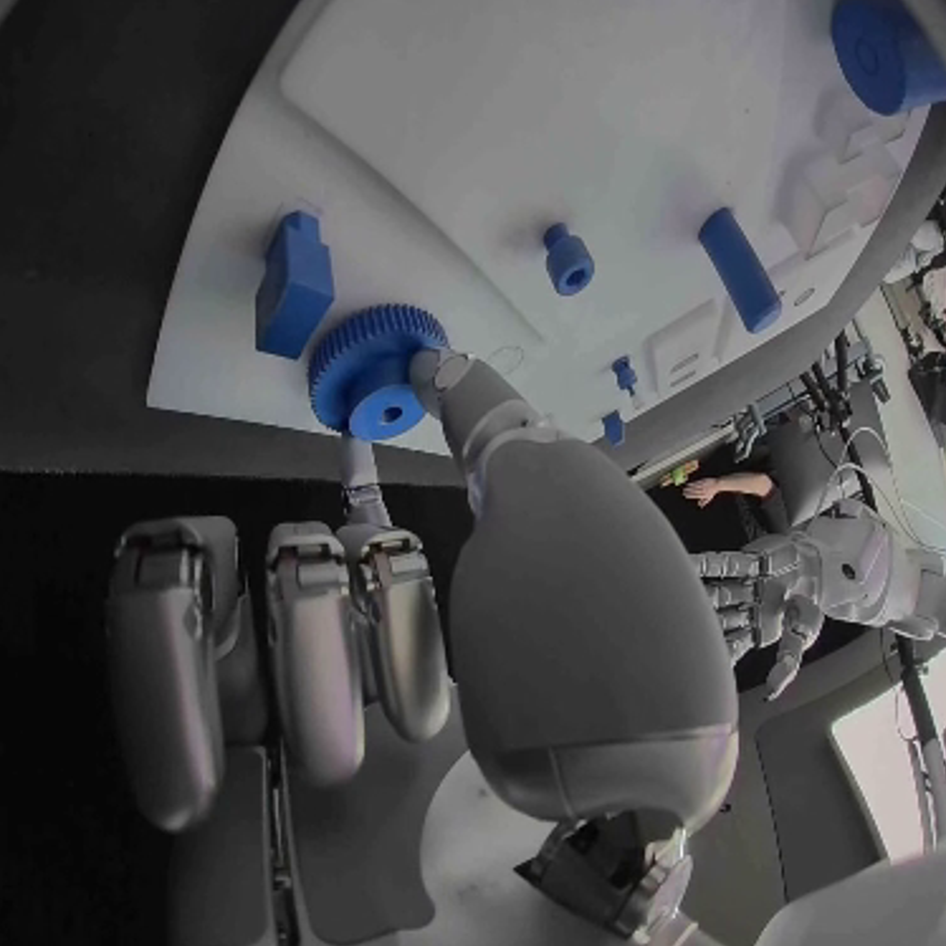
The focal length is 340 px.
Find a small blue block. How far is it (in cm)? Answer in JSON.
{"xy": [289, 279], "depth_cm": 6.1}
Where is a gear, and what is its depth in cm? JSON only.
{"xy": [380, 368], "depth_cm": 12.4}
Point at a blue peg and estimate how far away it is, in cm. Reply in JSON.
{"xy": [570, 261], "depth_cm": 8.1}
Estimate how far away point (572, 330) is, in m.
0.140
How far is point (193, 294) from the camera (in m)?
0.075
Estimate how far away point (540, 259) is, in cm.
9.4
